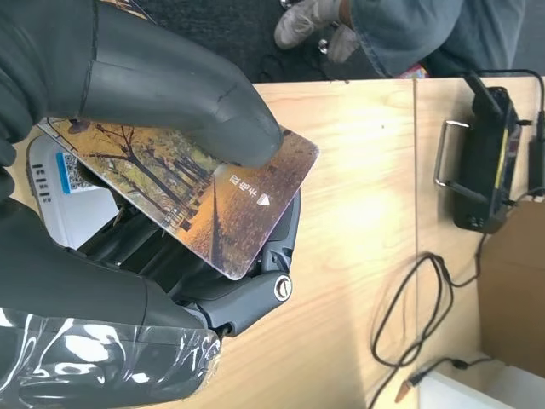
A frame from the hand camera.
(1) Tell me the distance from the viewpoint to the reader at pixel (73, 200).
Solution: Around 7.8in.
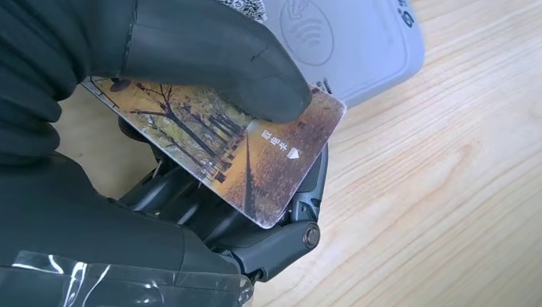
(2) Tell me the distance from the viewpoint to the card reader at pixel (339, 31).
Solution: Around 7.1in.
